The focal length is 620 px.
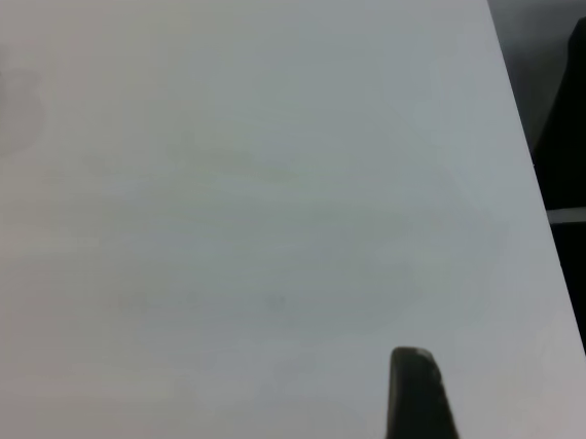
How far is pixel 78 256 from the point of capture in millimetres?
506

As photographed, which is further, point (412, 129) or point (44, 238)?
point (412, 129)

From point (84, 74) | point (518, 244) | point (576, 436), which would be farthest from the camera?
point (84, 74)

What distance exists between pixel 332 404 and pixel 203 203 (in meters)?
0.200

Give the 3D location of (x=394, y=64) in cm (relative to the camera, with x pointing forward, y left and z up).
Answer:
(63.7, -10.3, 15.8)

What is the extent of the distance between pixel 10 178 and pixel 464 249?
1.282ft

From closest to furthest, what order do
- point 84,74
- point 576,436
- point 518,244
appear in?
point 576,436, point 518,244, point 84,74

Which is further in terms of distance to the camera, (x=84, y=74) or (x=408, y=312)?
(x=84, y=74)

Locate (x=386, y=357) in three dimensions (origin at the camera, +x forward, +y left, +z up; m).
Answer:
(0.478, -0.071, -0.105)

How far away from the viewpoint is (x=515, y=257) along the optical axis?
1.737 feet

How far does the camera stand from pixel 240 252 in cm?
51.6

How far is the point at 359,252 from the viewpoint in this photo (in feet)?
1.716

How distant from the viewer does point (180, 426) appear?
1.454 feet

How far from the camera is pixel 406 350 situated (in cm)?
47.7

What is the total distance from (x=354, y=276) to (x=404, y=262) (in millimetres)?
45

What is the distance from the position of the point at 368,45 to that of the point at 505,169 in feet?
0.627

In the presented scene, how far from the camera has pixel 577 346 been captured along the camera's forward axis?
1.612 ft

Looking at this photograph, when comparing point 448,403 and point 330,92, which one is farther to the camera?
point 330,92

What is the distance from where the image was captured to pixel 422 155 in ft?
1.900

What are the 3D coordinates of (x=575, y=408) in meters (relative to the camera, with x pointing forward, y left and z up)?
(0.466, -0.208, -0.140)

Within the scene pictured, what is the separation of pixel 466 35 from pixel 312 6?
0.545 ft

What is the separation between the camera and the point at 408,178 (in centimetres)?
56.5

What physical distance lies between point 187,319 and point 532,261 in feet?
0.947
